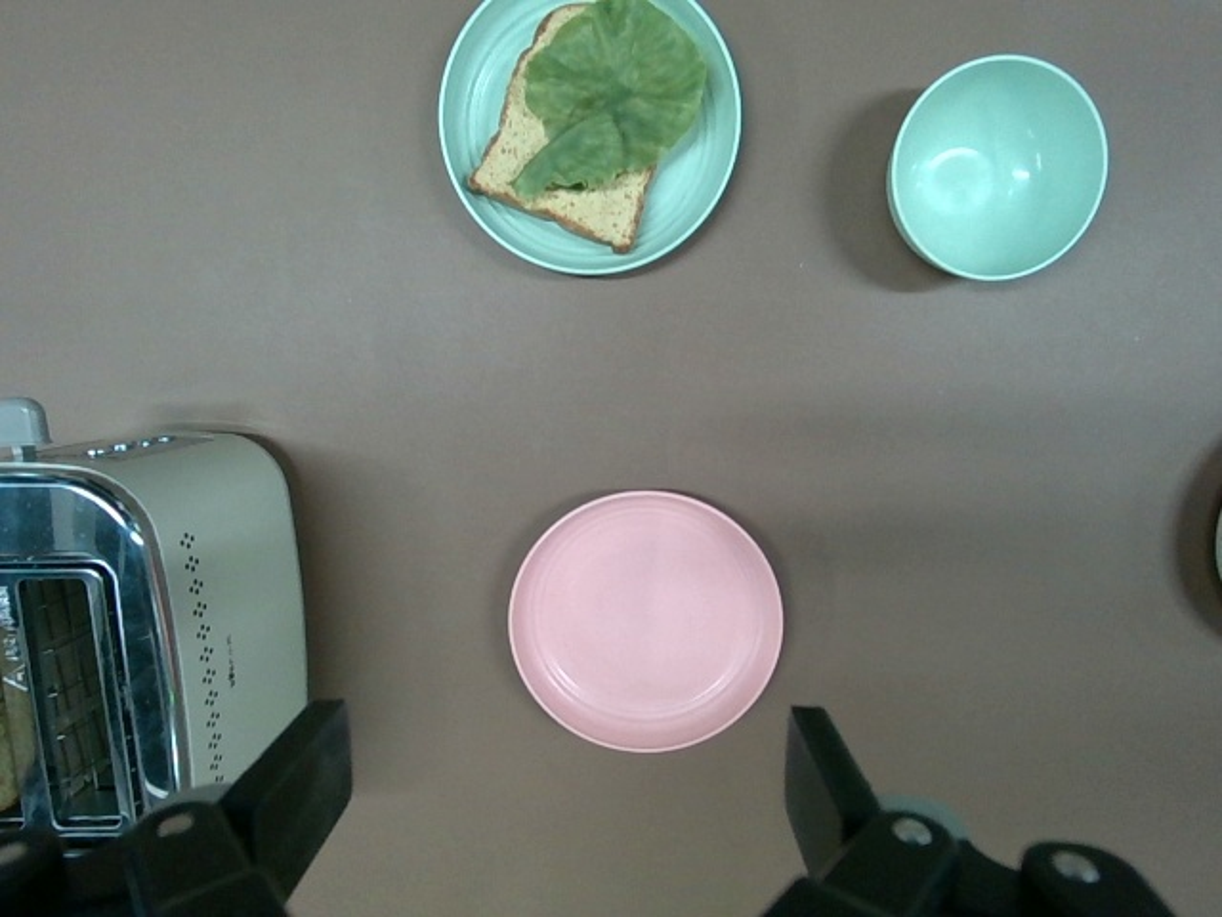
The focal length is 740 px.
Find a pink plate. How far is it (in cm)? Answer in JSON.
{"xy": [646, 625], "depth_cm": 55.8}
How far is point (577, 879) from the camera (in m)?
0.59
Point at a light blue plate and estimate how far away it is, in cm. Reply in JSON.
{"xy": [694, 172], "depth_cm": 49.8}
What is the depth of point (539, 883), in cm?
59.5
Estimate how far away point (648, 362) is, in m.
0.53
